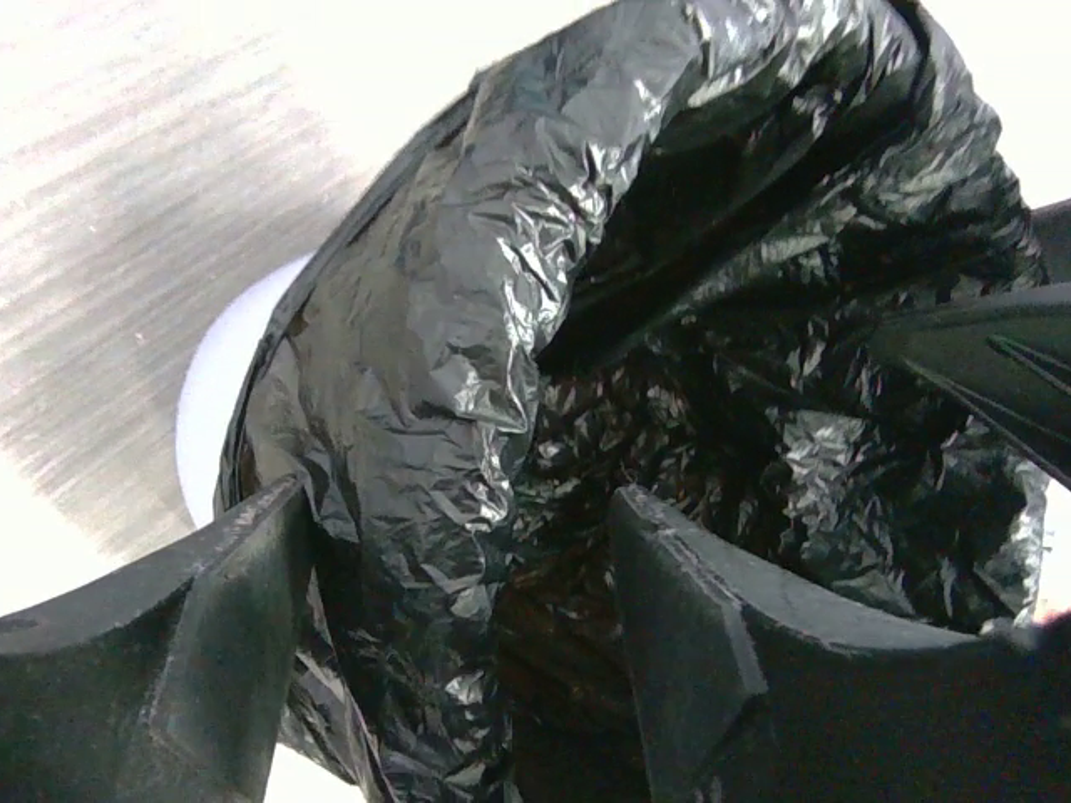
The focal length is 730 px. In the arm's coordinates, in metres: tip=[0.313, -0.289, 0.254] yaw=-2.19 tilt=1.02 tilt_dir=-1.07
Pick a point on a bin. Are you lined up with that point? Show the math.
Bin: pixel (215, 385)
Spot straight below the gripper: (177, 445)
Offset right in the image ≈ 0.016 m
Offset up in the image ≈ 0.029 m
Image right, in the arm's axes = (cos(yaw), sin(yaw)) = (cos(-2.19), sin(-2.19)) = (-0.580, -0.814)
Image up, in the arm's axes = (-sin(yaw), cos(yaw)) = (0.814, -0.580)
Move = offset right × image right + offset up × image up = 0.016 × (-0.580, -0.814) + 0.029 × (0.814, -0.580) = (0.014, -0.030) m
Goal = tip + move = (0.313, -0.289) + (0.014, -0.030) = (0.327, -0.319) m
Distance to move = √(0.014² + (-0.030)²) = 0.033 m
Lined up (within 0.02 m)? 0.033 ≥ 0.02, so no
